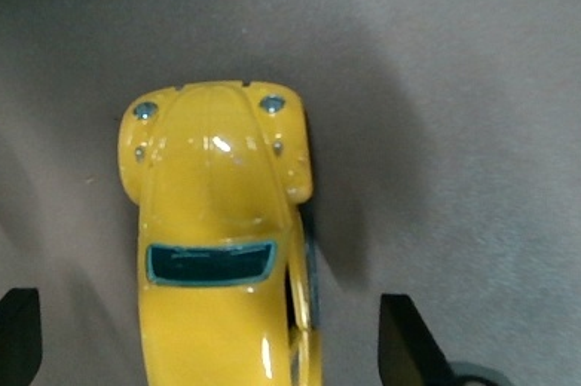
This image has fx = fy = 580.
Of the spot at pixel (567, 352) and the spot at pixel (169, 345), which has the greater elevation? The spot at pixel (169, 345) is higher.
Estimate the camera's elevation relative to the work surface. The camera is at 15 cm.
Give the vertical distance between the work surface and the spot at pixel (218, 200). It's 2 cm up.
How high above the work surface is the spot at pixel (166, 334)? It's 3 cm up.
